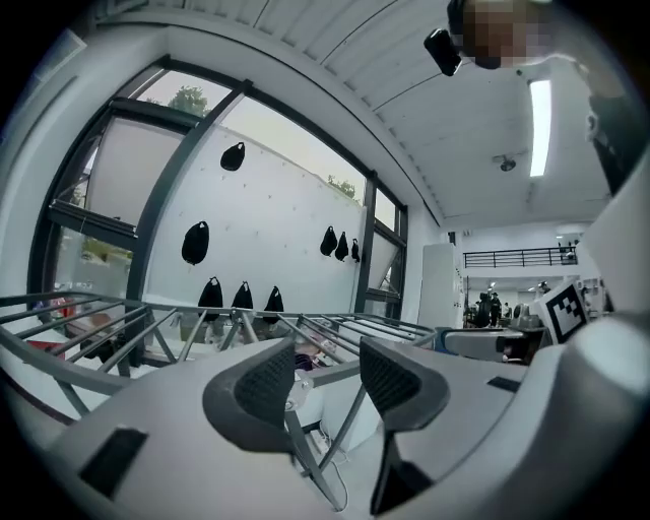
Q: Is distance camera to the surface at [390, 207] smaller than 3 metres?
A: Yes
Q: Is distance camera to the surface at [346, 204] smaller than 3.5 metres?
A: Yes
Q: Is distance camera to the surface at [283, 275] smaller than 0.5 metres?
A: No
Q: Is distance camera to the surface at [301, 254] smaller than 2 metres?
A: Yes
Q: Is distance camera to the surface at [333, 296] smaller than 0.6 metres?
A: No
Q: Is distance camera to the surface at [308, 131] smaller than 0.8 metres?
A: No
